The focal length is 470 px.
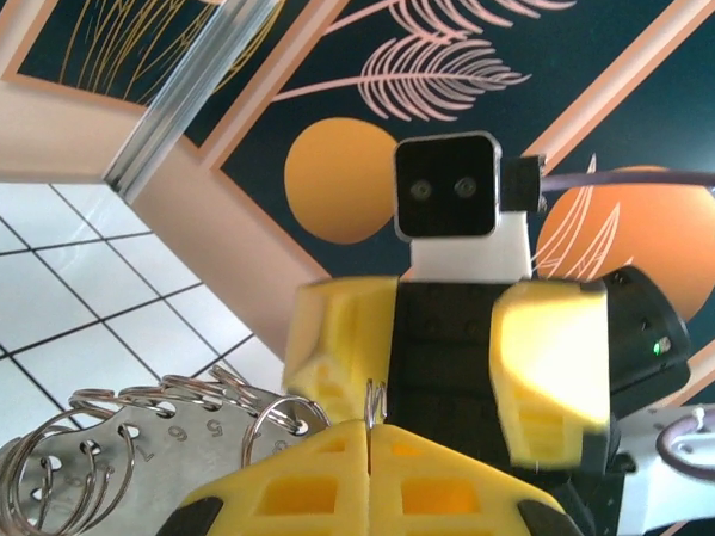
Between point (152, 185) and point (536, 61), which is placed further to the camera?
point (152, 185)

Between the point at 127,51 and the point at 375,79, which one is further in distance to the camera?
the point at 375,79

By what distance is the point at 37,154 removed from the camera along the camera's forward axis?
57.1cm

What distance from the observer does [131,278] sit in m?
0.548

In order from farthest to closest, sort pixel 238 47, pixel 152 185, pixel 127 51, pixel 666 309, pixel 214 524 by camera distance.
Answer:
pixel 152 185 > pixel 238 47 > pixel 127 51 > pixel 666 309 > pixel 214 524

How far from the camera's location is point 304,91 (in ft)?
2.187

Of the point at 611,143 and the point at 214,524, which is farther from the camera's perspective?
the point at 611,143

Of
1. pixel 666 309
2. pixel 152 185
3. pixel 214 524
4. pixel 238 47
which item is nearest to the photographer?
pixel 214 524

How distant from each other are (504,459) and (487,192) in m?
0.100

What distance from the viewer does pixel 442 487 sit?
0.071 m

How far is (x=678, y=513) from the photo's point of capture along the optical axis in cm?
26.6

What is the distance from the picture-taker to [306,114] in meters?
0.672

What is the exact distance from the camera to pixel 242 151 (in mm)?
700

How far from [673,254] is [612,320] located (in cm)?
47.8

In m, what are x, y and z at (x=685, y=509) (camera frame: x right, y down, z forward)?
(0.188, 0.138, 0.265)

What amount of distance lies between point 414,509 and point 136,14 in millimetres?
621

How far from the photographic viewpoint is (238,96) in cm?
68.6

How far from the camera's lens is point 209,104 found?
69.7 centimetres

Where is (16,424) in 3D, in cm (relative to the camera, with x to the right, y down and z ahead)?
(-24.3, 11.2, 33.2)

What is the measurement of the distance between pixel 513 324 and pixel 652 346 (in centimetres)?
15.9

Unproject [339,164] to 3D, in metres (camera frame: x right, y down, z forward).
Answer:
(-0.025, -0.147, 0.675)

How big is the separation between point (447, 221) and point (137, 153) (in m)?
0.644

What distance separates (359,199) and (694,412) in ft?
1.570
